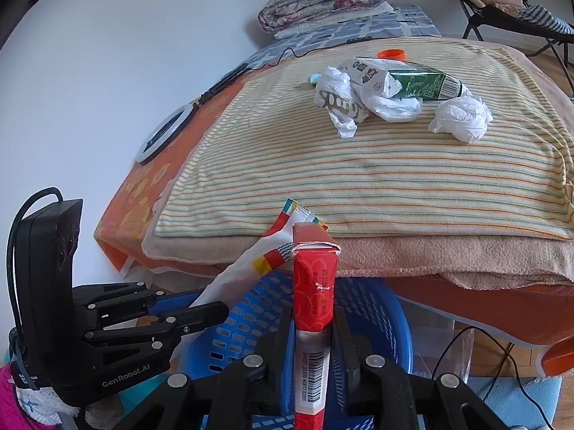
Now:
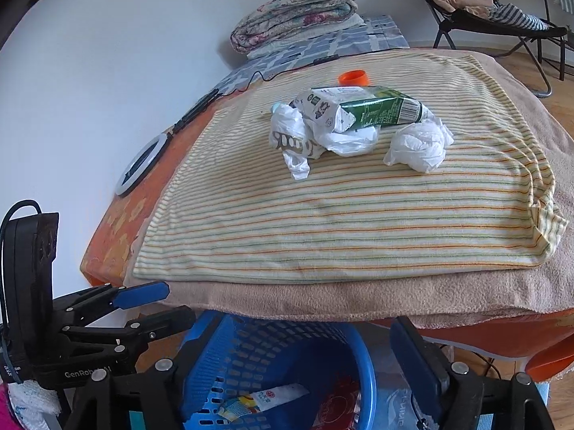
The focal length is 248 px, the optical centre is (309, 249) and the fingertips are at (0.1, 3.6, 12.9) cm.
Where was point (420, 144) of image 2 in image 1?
[465, 115]
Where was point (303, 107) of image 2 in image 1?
[349, 73]
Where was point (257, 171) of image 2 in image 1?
[295, 133]
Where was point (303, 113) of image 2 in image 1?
[350, 77]
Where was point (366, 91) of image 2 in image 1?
[409, 65]
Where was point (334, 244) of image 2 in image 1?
[382, 200]
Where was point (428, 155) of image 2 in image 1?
[472, 126]
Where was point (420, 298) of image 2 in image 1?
[469, 256]
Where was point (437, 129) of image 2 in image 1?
[479, 104]
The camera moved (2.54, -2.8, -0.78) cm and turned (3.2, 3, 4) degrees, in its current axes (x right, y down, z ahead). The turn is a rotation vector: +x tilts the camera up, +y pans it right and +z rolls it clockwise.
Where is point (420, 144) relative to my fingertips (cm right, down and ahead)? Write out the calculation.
Match in image 1: (465, 115)
Lens distortion: too large to triangulate
Depth ≈ 18.4 cm
Right of the camera ≈ 9.6 cm
Down from the camera ≈ -9.0 cm
From the fingertips = (right, down, depth) − fingertips = (9.6, -9.0, 18.4) − (0.1, 3.6, 12.9) = (9.5, -12.6, 5.5) cm
Between the fingers? no
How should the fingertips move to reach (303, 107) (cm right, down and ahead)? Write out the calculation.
Match in image 1: (349, 73)
Lens distortion: too large to triangulate
Depth ≈ 24.1 cm
Right of the camera ≈ -0.6 cm
Down from the camera ≈ -15.7 cm
From the fingertips = (right, down, depth) − fingertips = (-0.6, -15.7, 24.1) − (0.1, 3.6, 12.9) = (-0.7, -19.3, 11.2) cm
Between the fingers? no
